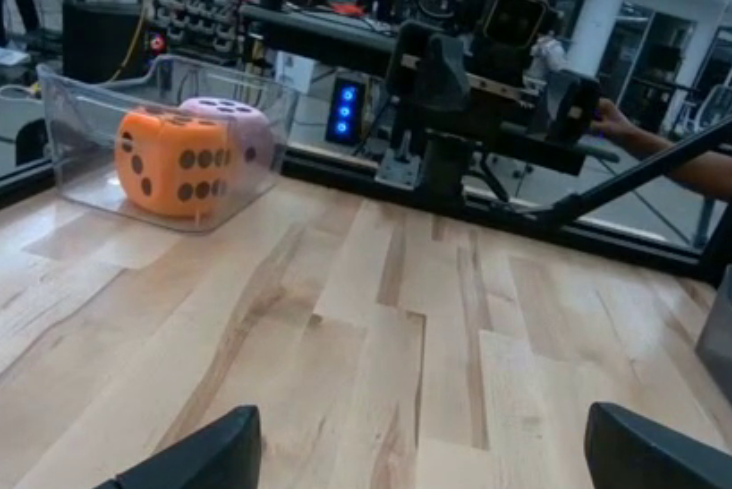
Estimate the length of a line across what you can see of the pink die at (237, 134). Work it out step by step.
Real span ≈ 9.5 cm
Opposite edges: (212, 97), (266, 175)
Span in pixels = √((266 − 212)² + (175 − 97)²) = 95 px
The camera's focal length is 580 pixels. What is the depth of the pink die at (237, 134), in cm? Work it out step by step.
Distance = focal length × real span / span in pixels = 580 × 9.5 / 95 = 58.0 cm
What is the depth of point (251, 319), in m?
0.412
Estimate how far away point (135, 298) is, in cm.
40.2
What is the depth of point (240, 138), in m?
0.556
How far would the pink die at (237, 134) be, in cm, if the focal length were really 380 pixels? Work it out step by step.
Distance = focal length × real span / span in pixels = 380 × 9.5 / 95 = 38.0 cm
